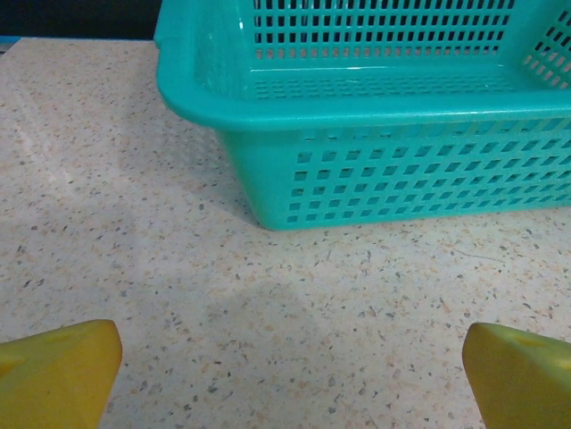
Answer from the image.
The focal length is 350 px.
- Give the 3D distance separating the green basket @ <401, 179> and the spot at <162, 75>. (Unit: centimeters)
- 11.5 centimeters
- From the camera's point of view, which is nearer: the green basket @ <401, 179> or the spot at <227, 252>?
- the green basket @ <401, 179>
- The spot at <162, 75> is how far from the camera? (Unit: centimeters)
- 12.4 centimeters
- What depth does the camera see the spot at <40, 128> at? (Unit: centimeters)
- 27.0 centimeters
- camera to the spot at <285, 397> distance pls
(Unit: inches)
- 6.0 inches
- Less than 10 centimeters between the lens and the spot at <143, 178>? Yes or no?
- no
